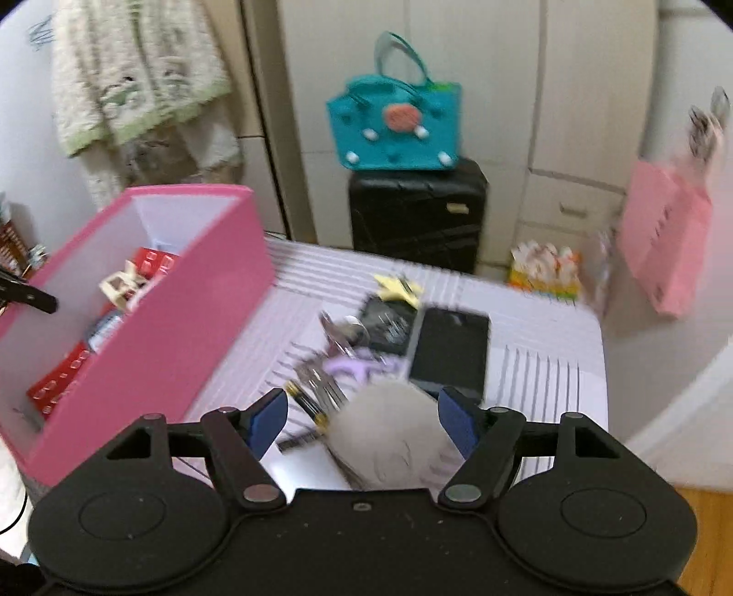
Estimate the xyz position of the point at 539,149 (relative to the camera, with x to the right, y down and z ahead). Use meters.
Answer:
(0.516, -0.490, 0.803)

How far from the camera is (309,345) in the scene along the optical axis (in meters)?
0.303

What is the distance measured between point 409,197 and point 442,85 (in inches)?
13.04

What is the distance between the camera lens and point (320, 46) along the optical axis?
0.726 metres

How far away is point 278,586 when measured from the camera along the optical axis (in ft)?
0.120

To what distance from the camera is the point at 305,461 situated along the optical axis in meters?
0.232

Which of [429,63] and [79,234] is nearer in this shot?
[79,234]

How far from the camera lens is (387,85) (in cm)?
66.1

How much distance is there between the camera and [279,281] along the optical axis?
362mm

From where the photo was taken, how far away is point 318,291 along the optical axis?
34.8cm

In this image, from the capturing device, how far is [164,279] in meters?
0.209

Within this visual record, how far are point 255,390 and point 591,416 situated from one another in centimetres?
28.8

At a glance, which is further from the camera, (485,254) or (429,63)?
(485,254)

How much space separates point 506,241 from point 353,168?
58.9 cm

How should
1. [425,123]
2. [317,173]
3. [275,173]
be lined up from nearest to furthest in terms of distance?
[425,123] < [275,173] < [317,173]

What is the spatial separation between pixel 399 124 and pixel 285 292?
559 mm

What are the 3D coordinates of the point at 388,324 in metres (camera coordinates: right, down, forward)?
(0.024, 0.004, 0.303)

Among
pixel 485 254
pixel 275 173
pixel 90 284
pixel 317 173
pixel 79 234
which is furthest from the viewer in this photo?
pixel 485 254

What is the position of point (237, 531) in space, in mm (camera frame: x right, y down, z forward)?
(-21, 35, 47)

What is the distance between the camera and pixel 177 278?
22.2cm

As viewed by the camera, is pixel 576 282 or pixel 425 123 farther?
pixel 576 282

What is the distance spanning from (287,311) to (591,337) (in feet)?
1.013

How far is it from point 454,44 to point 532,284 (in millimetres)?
775
